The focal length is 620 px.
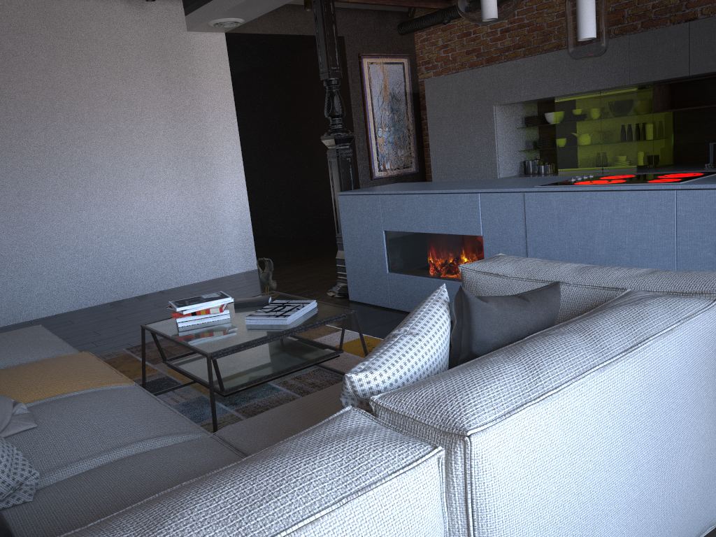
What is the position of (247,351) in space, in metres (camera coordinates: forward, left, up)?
(3.14, 0.56, -0.40)

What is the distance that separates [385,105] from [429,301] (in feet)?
20.6

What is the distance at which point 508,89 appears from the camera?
598 centimetres

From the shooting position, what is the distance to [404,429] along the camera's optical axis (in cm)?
116

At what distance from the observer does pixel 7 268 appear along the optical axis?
5185 millimetres

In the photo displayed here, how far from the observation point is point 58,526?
1324mm

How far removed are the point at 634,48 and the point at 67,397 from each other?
4.83 m

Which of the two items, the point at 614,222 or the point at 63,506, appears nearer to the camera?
the point at 63,506

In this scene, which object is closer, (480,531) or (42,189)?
(480,531)

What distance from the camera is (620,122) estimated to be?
18.1ft

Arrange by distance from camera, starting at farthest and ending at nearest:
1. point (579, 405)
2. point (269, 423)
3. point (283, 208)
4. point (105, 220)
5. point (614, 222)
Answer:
point (283, 208)
point (105, 220)
point (614, 222)
point (269, 423)
point (579, 405)

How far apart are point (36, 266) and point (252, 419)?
13.9 ft

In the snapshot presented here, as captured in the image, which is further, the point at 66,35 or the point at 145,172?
the point at 145,172

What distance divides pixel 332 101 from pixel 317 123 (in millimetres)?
3151

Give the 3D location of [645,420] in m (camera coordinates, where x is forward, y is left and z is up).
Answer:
(1.36, -0.63, -0.33)

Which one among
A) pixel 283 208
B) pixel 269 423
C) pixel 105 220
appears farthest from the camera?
pixel 283 208

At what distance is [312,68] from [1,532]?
715 cm

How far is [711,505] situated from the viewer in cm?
165

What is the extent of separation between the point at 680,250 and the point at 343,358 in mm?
1761

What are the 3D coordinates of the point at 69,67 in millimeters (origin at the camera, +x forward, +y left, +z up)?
(5347, 2487, 1768)

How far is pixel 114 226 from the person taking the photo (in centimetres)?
569

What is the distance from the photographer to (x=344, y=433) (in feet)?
3.53

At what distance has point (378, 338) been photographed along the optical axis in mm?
3784
